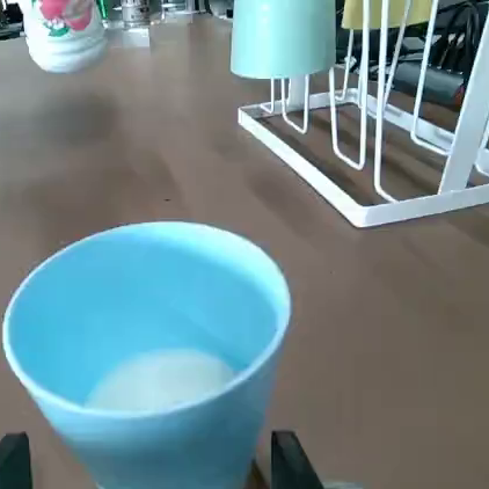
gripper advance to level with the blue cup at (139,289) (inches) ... 0.3
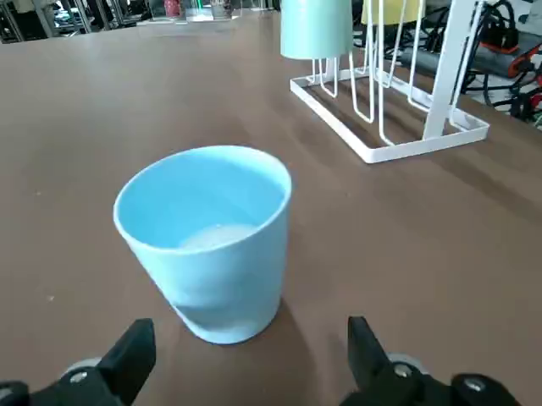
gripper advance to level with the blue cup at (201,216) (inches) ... 1.1
